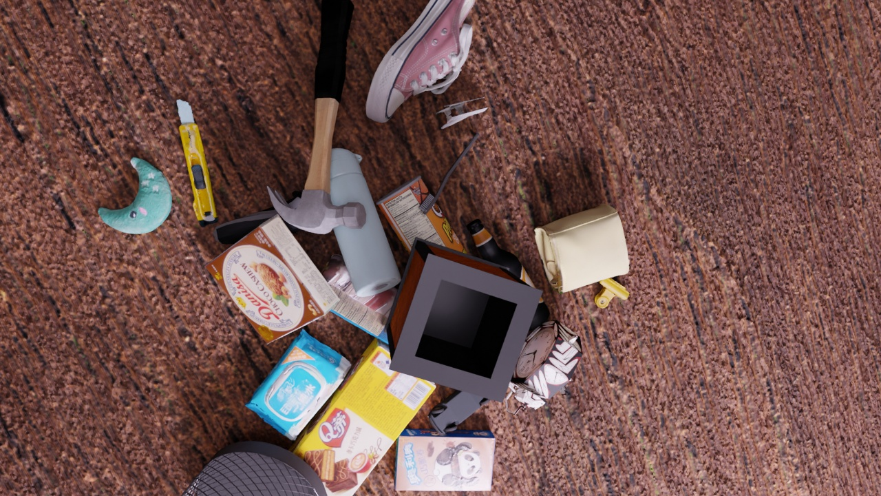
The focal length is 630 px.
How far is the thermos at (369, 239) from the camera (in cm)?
87.2
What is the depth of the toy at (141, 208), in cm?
87.6
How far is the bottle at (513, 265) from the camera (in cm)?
94.4
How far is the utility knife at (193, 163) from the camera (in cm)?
88.9
